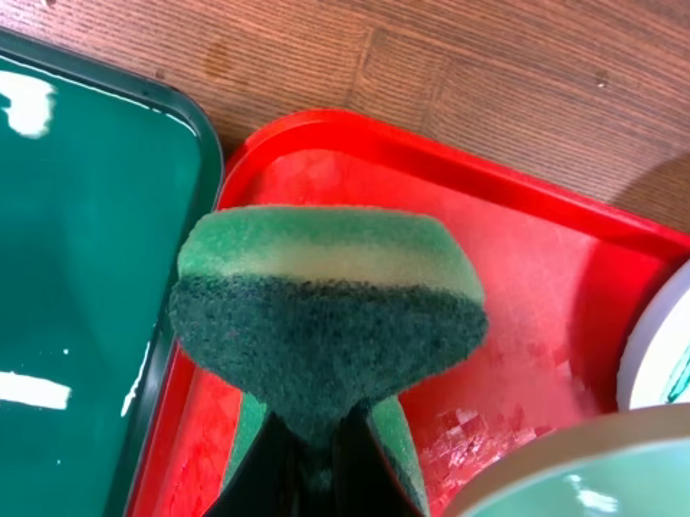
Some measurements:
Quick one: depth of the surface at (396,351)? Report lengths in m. 0.077
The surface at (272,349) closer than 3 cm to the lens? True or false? False
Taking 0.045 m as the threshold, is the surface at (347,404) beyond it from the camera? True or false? True
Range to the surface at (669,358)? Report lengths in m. 0.267
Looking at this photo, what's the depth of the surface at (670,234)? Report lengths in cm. 24.1
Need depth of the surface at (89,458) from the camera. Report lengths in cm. 20.7
